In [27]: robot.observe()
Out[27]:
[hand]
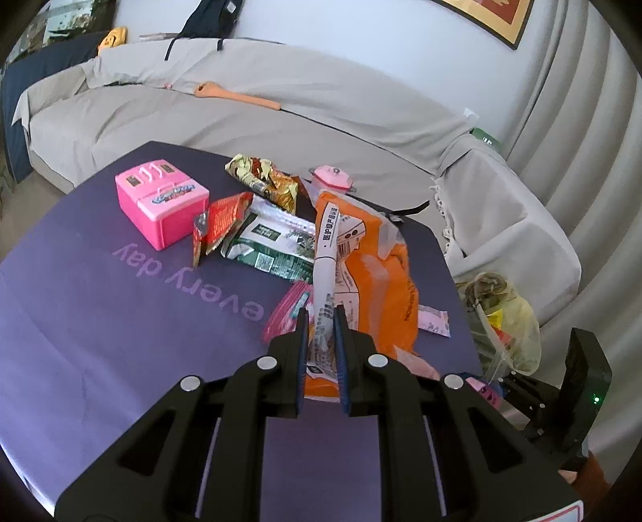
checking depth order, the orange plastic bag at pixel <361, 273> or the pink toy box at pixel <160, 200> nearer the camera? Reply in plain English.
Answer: In the comparison between the orange plastic bag at pixel <361, 273> and the pink toy box at pixel <160, 200>, the closer to the camera is the orange plastic bag.
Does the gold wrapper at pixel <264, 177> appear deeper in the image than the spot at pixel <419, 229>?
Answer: no
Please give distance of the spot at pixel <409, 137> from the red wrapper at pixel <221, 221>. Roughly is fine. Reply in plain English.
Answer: The 3D distance between the spot at pixel <409, 137> and the red wrapper at pixel <221, 221> comes to 34in.
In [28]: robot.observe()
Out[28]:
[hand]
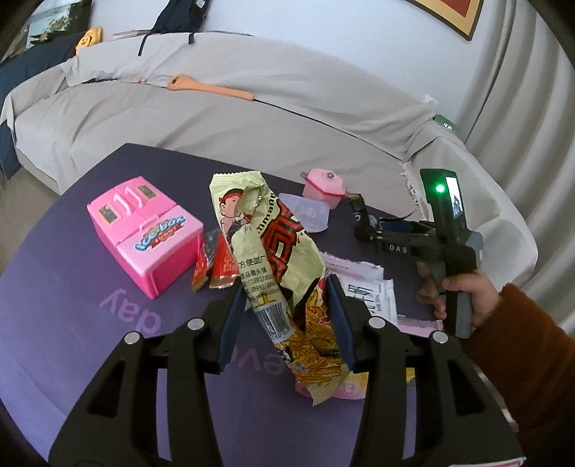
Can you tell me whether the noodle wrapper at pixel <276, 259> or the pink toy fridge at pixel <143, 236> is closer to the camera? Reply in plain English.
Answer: In the comparison between the noodle wrapper at pixel <276, 259> and the pink toy fridge at pixel <143, 236>, the closer to the camera is the noodle wrapper.
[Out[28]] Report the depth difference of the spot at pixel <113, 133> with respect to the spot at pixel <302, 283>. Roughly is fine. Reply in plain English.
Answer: With the spot at pixel <302, 283> set to zero depth, the spot at pixel <113, 133> sits at 12in.
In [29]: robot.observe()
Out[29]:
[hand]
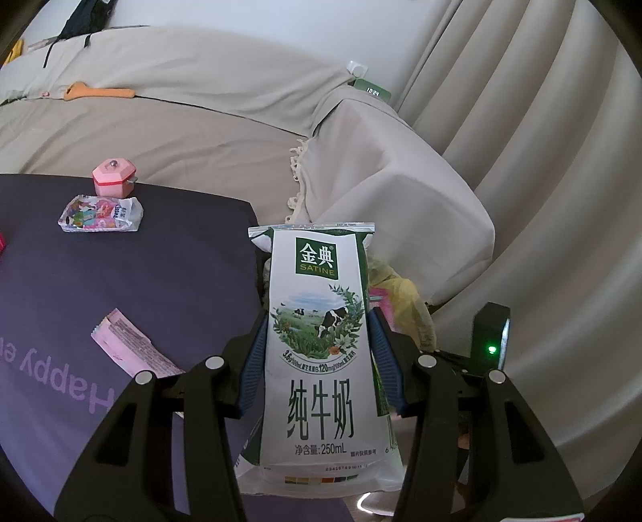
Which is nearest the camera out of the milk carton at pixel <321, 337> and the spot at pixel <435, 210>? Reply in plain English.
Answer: In the comparison between the milk carton at pixel <321, 337> and the spot at pixel <435, 210>, the closer to the camera is the milk carton at pixel <321, 337>.
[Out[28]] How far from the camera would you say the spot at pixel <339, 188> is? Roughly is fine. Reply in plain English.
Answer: The depth of the spot at pixel <339, 188> is 13in.
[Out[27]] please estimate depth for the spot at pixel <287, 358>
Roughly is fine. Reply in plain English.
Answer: The estimated depth of the spot at pixel <287, 358> from the camera is 3in.
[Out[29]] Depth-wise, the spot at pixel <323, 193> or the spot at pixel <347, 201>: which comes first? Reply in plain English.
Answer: Out of the spot at pixel <323, 193> and the spot at pixel <347, 201>, closest to the camera is the spot at pixel <347, 201>.
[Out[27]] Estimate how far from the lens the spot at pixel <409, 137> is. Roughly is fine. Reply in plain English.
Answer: The depth of the spot at pixel <409, 137> is 32in.
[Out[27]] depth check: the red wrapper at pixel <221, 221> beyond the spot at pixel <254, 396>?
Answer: yes
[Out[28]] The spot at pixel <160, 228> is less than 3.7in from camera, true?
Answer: no
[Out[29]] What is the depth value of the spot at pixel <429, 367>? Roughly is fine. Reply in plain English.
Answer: The spot at pixel <429, 367> appears at a camera distance of 3in.
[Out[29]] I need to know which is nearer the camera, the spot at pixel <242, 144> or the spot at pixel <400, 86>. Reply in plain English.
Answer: Of the two, the spot at pixel <242, 144> and the spot at pixel <400, 86>, the one nearest the camera is the spot at pixel <242, 144>.
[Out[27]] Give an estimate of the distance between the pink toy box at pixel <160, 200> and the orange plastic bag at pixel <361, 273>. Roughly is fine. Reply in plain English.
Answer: The pink toy box at pixel <160, 200> and the orange plastic bag at pixel <361, 273> are 8in apart.
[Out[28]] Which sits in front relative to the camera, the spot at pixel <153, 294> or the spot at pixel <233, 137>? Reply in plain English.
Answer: Looking at the spot at pixel <153, 294> and the spot at pixel <233, 137>, what sits nearer the lens is the spot at pixel <153, 294>.
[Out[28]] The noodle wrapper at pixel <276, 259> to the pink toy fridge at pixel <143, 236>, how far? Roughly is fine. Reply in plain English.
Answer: The estimated distance from the pink toy fridge at pixel <143, 236> to the noodle wrapper at pixel <276, 259> is 4in.
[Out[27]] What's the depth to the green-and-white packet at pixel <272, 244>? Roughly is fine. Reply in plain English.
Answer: The range from the camera to the green-and-white packet at pixel <272, 244> is 9in.
